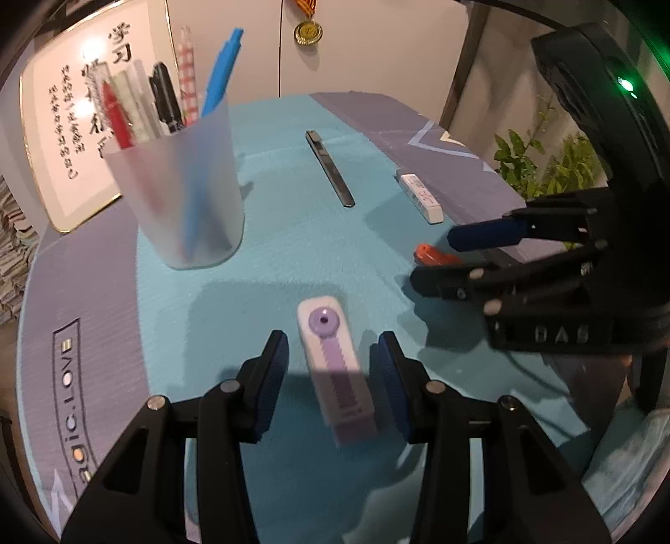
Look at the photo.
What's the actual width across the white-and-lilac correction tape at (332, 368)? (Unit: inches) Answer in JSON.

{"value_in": 0.9}

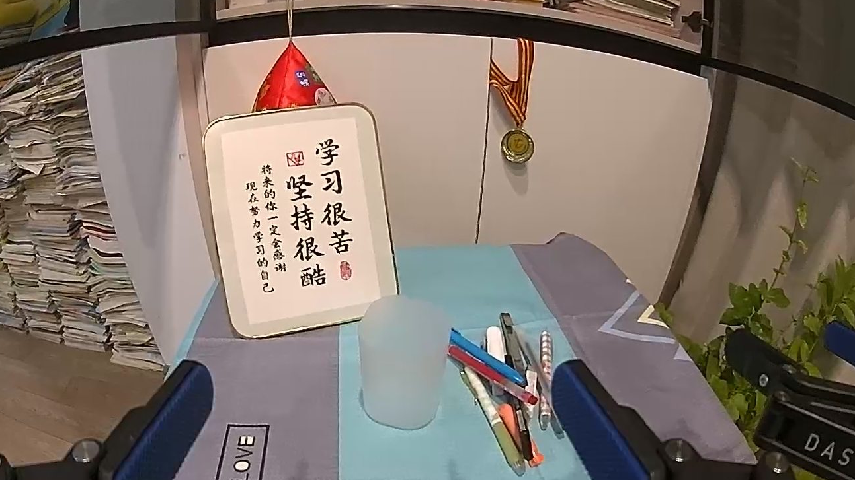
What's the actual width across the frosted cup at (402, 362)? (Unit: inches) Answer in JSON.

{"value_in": 2.6}

